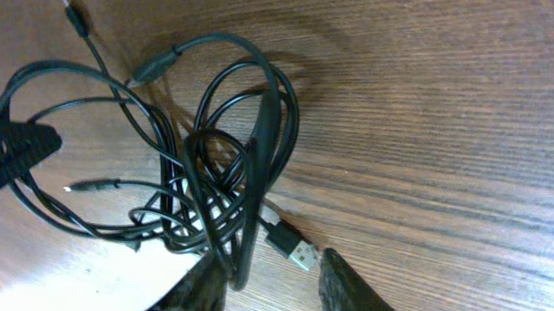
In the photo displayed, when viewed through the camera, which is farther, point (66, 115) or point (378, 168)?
point (66, 115)

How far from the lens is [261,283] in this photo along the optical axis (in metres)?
0.192

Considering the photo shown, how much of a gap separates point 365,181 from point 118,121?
0.185 m

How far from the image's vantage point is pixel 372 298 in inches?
2.44

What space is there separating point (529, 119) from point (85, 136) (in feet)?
0.960

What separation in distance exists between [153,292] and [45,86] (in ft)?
0.682

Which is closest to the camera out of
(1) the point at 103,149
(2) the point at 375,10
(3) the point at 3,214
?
(2) the point at 375,10

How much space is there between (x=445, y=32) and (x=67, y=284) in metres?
0.446

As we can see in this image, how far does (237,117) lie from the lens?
16.7 cm

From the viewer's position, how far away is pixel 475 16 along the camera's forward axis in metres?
0.105

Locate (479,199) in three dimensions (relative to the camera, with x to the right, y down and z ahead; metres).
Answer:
(0.082, 0.018, 0.119)

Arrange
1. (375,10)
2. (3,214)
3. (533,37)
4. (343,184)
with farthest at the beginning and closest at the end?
(3,214)
(343,184)
(375,10)
(533,37)

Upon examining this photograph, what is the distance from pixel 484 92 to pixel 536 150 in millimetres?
28

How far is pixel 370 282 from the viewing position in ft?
0.503

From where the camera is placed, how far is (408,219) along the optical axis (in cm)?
13.5

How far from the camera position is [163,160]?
20.0 centimetres

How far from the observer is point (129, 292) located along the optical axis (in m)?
0.283

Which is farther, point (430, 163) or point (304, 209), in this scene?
point (304, 209)

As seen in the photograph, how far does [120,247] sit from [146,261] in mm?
35

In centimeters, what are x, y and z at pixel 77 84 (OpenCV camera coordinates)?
(-16.1, -5.7, 23.6)

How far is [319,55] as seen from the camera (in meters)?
0.135

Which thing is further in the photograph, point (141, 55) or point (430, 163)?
point (141, 55)

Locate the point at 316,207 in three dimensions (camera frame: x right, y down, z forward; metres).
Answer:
(0.021, 0.027, 0.157)
